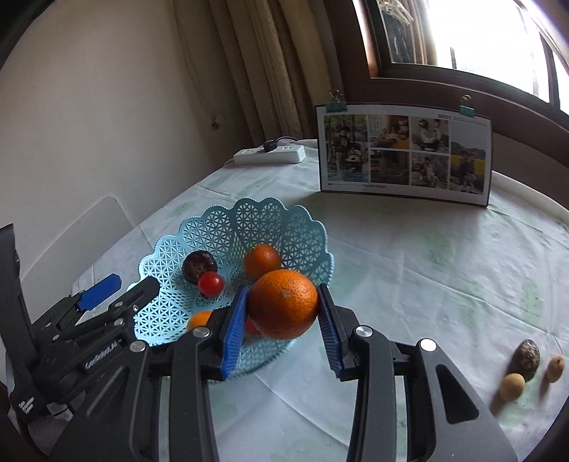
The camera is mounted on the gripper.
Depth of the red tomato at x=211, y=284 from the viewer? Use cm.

21.7 cm, roughly.

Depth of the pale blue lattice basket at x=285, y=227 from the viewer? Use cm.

24.7 cm, roughly.

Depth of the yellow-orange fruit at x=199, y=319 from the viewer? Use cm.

17.0 cm, roughly.

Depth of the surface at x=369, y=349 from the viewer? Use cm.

6.4 cm, roughly.

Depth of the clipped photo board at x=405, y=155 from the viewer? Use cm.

27.2 cm, roughly.

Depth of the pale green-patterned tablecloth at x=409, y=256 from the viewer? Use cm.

21.6 cm, roughly.

